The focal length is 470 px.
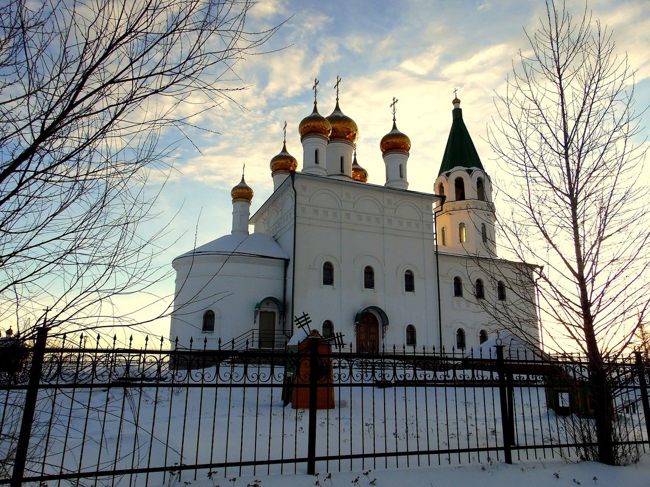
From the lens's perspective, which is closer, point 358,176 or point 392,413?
point 392,413

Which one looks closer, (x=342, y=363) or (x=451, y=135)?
(x=342, y=363)

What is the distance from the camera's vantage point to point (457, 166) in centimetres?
2530

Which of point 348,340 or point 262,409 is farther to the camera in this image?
point 348,340

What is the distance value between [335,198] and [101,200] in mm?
15529

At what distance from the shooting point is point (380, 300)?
18.1 m

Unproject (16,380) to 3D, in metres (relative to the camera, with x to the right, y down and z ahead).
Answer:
(-2.38, 1.06, 3.64)

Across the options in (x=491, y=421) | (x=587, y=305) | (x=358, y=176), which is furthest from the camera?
(x=358, y=176)

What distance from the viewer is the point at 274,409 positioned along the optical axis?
904 cm

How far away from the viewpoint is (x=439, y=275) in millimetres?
20094

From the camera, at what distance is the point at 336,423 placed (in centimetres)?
750

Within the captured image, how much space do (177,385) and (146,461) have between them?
1.45 metres

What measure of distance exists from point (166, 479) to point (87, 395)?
716cm

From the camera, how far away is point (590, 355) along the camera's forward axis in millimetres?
5547

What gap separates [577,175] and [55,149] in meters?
5.66

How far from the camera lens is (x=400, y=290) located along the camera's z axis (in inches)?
732

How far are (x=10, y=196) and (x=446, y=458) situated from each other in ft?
17.5

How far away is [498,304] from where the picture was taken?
806 inches

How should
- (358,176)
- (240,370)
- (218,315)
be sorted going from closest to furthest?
(240,370) → (218,315) → (358,176)

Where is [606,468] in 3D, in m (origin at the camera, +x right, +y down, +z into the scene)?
(3.10, 2.48, 5.19)

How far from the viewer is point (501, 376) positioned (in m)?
5.28

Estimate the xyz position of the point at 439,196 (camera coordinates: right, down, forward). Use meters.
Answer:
(4.88, -2.03, 20.14)

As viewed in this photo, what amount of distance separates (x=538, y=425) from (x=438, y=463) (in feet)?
11.9
